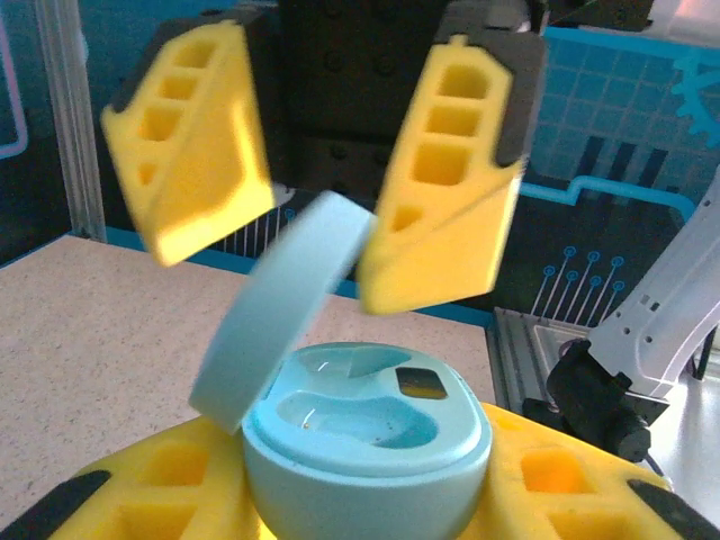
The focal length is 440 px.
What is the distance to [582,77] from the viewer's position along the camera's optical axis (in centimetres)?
56.5

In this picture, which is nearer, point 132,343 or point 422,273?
point 422,273

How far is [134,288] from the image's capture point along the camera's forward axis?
62.5 cm

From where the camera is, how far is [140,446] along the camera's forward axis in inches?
2.63

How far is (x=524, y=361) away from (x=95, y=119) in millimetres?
757

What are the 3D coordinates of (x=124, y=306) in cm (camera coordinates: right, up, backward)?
(-31.7, -5.0, -58.5)

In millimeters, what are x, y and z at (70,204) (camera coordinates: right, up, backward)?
(-493, 111, -738)

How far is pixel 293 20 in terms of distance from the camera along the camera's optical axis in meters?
0.127

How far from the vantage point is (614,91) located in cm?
56.7

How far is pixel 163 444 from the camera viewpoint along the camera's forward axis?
67mm

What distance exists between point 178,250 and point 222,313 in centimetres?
53.1

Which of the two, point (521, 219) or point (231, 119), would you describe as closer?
point (231, 119)

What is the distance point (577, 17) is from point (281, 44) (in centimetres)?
13.8

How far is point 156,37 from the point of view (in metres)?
0.114

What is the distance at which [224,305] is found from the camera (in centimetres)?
62.3

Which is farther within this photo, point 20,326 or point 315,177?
point 20,326

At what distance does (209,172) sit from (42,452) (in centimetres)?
41.9

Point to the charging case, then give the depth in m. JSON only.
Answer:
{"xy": [366, 461], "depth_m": 0.054}
